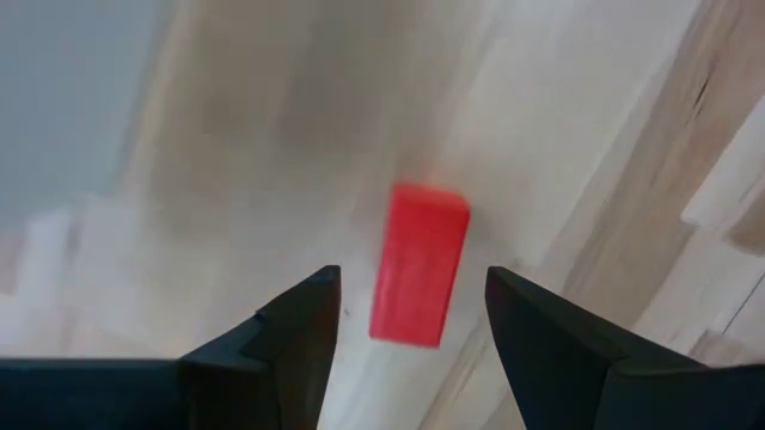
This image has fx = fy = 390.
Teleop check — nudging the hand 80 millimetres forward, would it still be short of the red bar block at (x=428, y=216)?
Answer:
No
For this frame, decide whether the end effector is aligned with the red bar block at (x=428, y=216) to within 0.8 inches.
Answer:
Yes
